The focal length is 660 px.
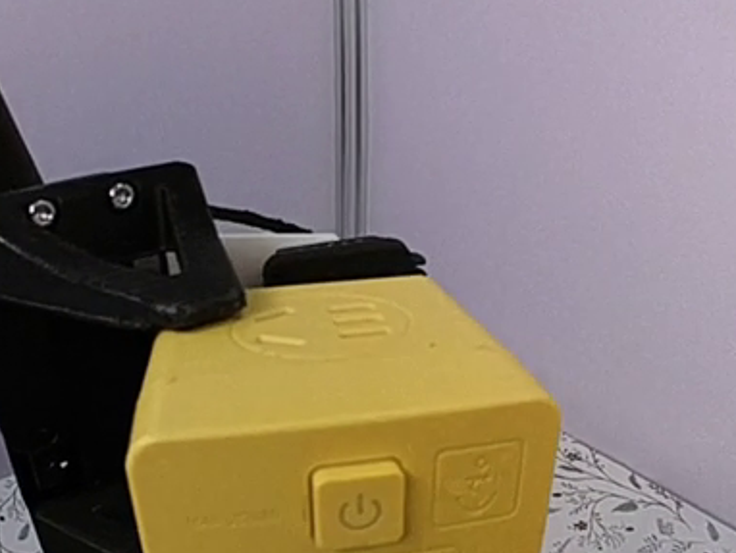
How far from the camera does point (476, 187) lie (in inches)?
29.91

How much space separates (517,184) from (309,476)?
0.672 metres

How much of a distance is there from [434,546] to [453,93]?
0.713 m

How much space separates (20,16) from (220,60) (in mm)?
240

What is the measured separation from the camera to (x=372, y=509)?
8.1cm

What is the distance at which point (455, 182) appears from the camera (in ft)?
2.560

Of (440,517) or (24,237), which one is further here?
(24,237)

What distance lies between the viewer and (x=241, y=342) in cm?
10.4

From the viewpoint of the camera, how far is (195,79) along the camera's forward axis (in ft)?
2.323

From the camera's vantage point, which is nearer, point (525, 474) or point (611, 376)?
point (525, 474)

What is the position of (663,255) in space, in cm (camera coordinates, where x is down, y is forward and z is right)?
(-2.3, 60.5, 29.1)

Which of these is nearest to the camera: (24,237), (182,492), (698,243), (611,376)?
(182,492)

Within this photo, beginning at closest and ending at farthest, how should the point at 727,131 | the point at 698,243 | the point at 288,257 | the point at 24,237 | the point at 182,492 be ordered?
the point at 182,492
the point at 24,237
the point at 288,257
the point at 727,131
the point at 698,243

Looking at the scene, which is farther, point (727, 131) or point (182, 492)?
point (727, 131)

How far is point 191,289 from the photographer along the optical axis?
11.4cm

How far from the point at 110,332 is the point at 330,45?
2.378 ft

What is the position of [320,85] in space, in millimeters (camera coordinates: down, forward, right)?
(-248, 833, -58)

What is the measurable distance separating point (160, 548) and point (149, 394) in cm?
2.2

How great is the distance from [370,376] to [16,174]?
0.190 metres

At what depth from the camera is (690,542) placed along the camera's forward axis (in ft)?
1.889

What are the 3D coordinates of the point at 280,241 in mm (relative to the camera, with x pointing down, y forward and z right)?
(-12, 221, -30)

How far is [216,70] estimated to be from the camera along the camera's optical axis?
0.723m

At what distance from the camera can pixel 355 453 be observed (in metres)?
0.081
